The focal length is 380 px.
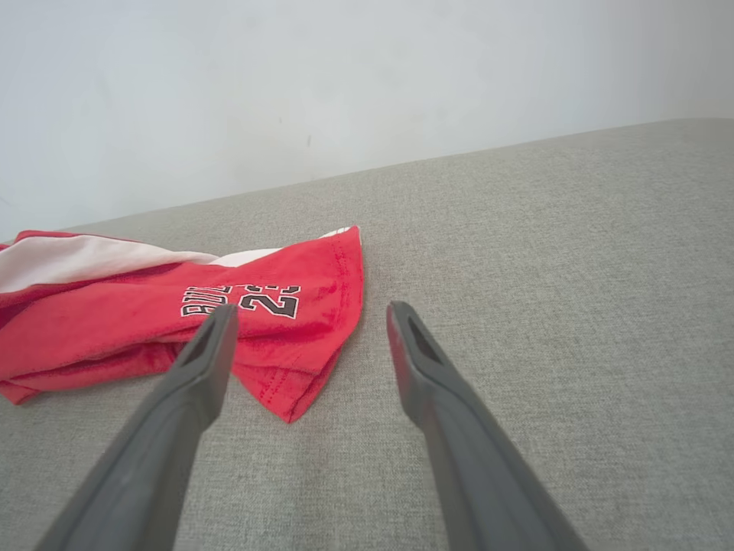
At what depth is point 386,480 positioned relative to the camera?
0.153 metres

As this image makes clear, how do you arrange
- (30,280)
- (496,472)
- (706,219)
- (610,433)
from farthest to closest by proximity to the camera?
(706,219) > (30,280) > (610,433) > (496,472)

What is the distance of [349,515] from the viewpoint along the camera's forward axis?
5.70 inches

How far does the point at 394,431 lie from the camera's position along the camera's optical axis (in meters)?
0.169

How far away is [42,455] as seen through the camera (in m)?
0.181

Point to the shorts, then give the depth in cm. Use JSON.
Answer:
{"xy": [103, 329], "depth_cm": 19.4}

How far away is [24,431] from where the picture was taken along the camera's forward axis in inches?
7.61

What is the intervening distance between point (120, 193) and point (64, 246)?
0.463m

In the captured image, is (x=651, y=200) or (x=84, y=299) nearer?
(x=84, y=299)

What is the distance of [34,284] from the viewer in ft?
0.688

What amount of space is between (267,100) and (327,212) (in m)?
0.288

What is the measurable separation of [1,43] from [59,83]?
90 millimetres

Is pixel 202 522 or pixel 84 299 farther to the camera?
pixel 84 299

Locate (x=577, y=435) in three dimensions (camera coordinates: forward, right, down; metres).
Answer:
(0.158, 0.087, 0.066)

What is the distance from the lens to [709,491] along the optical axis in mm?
137

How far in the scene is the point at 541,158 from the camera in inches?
14.19

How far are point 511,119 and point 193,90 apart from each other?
0.442 meters

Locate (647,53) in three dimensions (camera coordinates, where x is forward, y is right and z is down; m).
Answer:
(0.495, 0.338, -0.268)
